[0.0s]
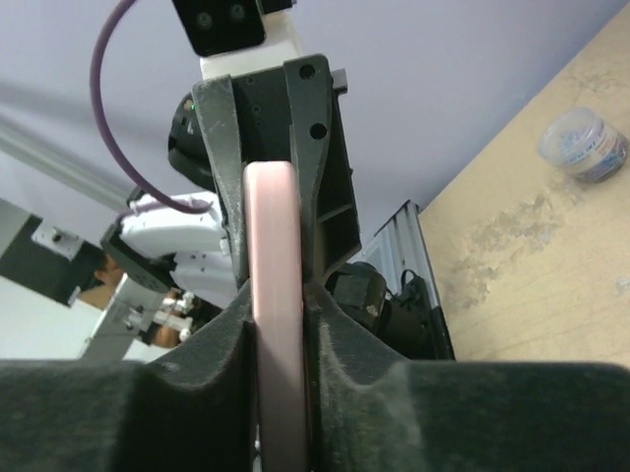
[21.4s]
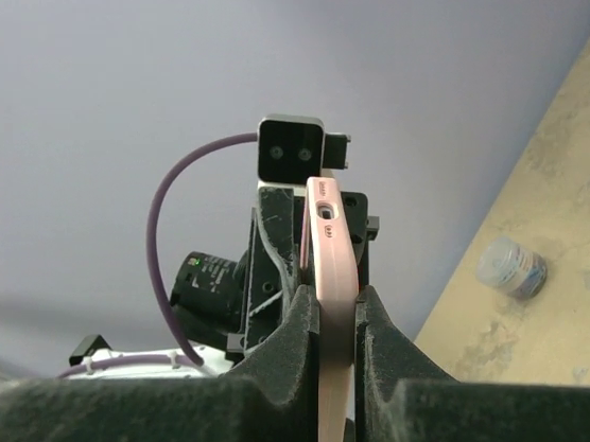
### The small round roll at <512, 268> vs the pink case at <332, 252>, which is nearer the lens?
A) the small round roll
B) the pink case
B

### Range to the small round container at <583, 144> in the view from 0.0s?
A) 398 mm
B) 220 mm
A

